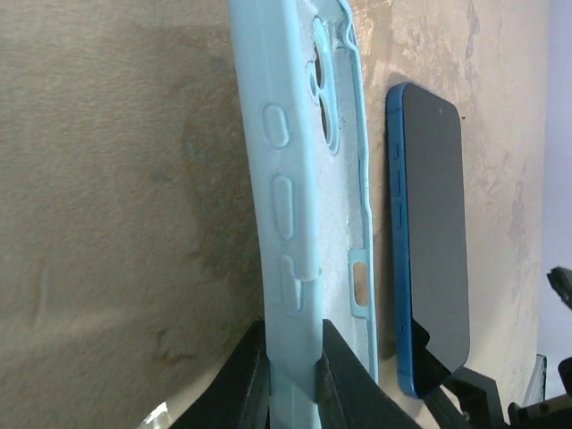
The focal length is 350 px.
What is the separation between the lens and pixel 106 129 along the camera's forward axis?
72 mm

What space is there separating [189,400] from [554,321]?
2.484 ft

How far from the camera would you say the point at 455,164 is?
0.20m

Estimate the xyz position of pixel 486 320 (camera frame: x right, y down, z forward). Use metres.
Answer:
(0.186, 0.098, 0.323)

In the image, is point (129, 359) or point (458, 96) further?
point (458, 96)

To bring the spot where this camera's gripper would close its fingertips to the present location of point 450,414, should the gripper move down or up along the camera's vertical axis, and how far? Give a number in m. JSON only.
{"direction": "down", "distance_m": 0.068}

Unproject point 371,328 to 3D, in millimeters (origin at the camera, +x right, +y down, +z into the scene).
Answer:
(33, 44, 135)

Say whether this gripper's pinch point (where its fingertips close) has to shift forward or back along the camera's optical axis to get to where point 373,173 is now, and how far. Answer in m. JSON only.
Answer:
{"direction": "forward", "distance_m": 0.058}

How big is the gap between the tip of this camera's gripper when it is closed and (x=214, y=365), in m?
0.02

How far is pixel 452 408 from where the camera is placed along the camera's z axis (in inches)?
7.12

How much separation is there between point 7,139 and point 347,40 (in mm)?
102

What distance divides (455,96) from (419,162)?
9.3 centimetres

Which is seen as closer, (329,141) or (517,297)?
(329,141)

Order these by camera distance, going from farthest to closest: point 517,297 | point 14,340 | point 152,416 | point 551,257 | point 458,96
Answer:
point 551,257 > point 517,297 > point 458,96 > point 152,416 > point 14,340

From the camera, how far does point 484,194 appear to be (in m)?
0.29

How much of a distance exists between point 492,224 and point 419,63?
0.20 meters

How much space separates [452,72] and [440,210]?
3.88 inches

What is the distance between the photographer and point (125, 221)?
7.6cm

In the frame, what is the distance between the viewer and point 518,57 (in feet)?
1.20

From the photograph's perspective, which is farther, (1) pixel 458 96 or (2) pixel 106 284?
(1) pixel 458 96

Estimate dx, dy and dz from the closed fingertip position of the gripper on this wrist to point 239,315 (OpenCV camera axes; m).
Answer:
(-0.015, -0.005, 0.006)

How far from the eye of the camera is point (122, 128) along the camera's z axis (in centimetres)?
7.5

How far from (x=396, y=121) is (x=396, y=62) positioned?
33mm

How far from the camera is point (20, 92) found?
0.06 metres

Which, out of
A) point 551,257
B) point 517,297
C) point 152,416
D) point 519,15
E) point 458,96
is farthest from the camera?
point 551,257

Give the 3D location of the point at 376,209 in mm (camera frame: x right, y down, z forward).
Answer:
(40, -3, 158)

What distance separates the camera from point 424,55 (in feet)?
0.62
